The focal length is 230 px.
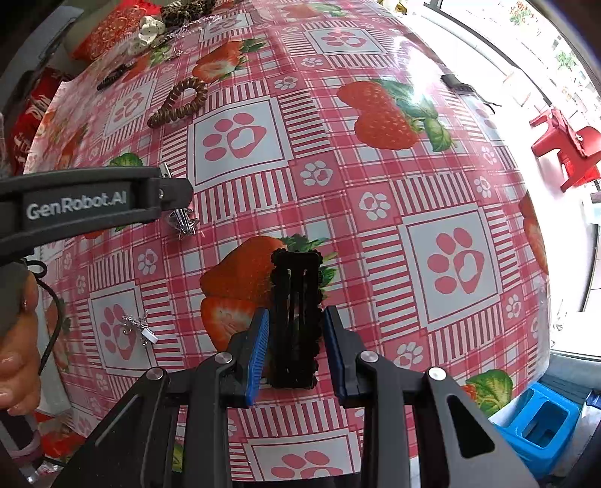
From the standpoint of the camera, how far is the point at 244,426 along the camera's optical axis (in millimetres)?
118

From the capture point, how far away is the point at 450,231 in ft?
0.413

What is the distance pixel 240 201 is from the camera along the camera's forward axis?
0.457 ft

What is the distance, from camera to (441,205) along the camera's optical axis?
129 millimetres

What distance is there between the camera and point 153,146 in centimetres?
15.7

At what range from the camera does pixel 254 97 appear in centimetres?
15.3

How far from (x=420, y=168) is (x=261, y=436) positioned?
0.209m

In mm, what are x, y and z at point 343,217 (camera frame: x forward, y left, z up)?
(132, -29, 22)

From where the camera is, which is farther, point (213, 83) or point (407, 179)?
point (213, 83)

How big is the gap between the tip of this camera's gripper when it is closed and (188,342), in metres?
0.072

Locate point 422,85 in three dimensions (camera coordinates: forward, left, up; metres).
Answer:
(0.145, -0.119, 0.158)

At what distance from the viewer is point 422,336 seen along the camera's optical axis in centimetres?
11.8

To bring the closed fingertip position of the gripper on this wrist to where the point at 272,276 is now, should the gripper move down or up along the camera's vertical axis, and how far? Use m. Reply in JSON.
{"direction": "up", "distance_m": 0.025}

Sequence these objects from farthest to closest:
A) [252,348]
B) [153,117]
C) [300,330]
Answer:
[153,117], [300,330], [252,348]

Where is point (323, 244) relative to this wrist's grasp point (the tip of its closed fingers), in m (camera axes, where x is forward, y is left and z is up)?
(0.002, -0.016, 0.043)

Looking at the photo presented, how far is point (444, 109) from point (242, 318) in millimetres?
231

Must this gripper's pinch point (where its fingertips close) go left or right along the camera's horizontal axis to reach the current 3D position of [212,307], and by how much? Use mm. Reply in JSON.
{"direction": "left", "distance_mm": 51}

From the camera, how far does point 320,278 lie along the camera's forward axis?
0.126 metres

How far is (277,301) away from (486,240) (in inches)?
5.90

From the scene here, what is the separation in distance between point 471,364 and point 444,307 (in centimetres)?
5.2

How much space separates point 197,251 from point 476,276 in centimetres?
18.6

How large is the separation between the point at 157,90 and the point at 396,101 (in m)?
0.243

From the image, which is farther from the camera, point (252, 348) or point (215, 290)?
point (215, 290)

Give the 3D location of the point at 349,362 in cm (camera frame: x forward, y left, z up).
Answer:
(7.3, -1.9, -3.7)

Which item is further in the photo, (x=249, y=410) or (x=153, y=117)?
(x=153, y=117)

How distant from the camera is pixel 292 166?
140 millimetres

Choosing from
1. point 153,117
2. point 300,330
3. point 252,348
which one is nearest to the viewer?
point 252,348
